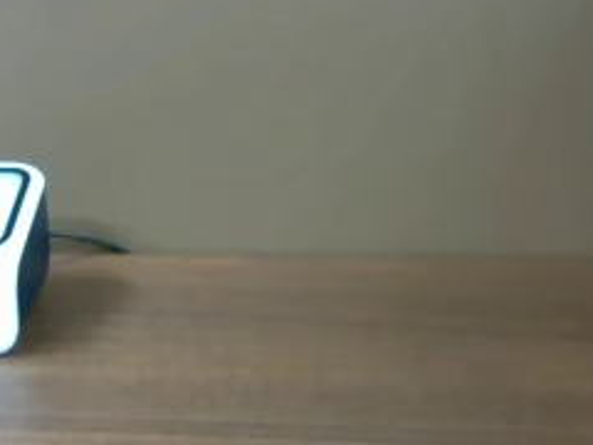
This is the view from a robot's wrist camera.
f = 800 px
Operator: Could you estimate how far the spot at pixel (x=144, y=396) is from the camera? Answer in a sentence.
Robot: In this image, the depth of the spot at pixel (x=144, y=396) is roughly 449 millimeters.
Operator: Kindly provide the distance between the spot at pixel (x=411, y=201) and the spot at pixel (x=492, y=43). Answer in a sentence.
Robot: The actual distance between the spot at pixel (x=411, y=201) and the spot at pixel (x=492, y=43) is close to 131 millimeters.
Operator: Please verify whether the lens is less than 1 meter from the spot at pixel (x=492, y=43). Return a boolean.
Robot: true
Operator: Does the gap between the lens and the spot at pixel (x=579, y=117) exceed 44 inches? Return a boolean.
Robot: false
